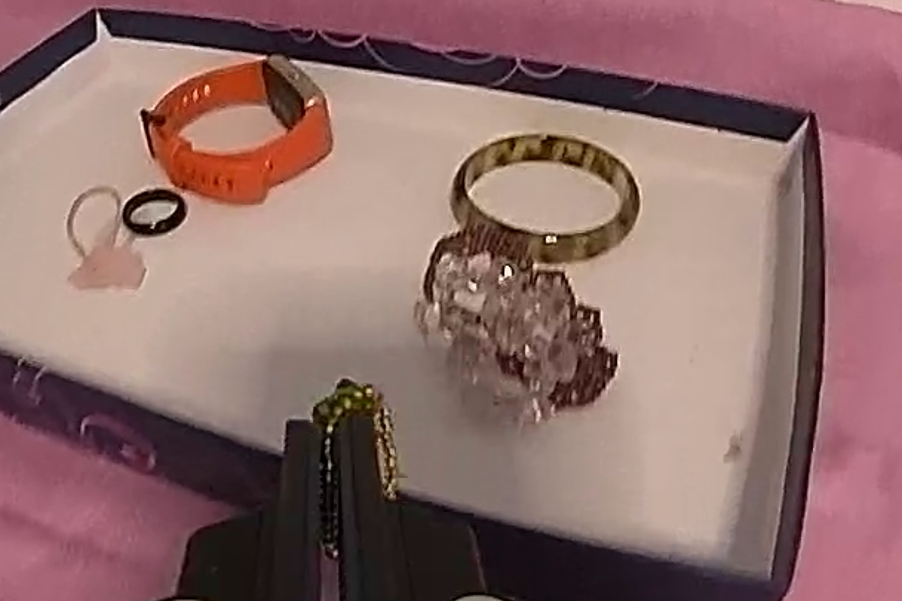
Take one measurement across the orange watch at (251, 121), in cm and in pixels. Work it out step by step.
Actual span ≈ 6.2 cm
Edges: (167, 176), (312, 82)
Span in the image = sqrt((312 - 167)^2 + (176 - 82)^2) = 173 px
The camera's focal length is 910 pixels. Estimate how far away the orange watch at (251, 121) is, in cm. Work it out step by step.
Depth = focal length * actual span / span in the image = 910 * 6.2 / 173 = 32.6 cm
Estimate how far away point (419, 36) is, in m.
0.41
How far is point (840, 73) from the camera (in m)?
0.33
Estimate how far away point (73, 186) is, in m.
0.33
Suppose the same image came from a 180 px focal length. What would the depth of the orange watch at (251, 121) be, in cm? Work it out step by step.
Depth = focal length * actual span / span in the image = 180 * 6.2 / 173 = 6.5 cm
